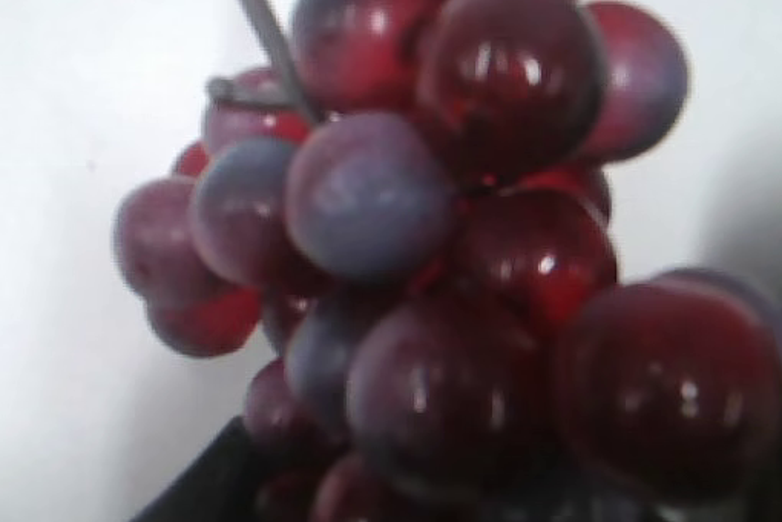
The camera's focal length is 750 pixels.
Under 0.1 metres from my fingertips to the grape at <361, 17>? Yes
